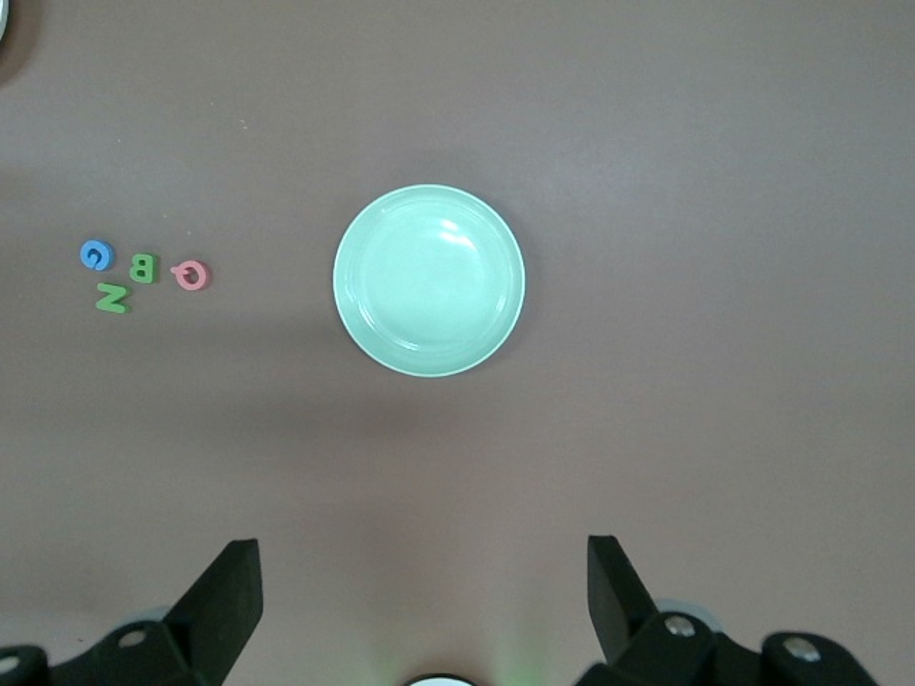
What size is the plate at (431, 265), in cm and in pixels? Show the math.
True size ≈ 19.8 cm
Edge pixels: (428, 185), (428, 376)
Apparent size = 376 − 185 = 191 px
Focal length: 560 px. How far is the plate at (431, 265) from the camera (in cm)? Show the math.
Depth = focal length × true size / apparent size = 560 × 19.8 / 191 = 58.1 cm
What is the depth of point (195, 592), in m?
0.120
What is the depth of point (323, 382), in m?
0.619
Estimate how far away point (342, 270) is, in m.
0.574
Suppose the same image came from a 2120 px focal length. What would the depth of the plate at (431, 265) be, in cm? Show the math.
Depth = focal length × true size / apparent size = 2120 × 19.8 / 191 = 219.8 cm
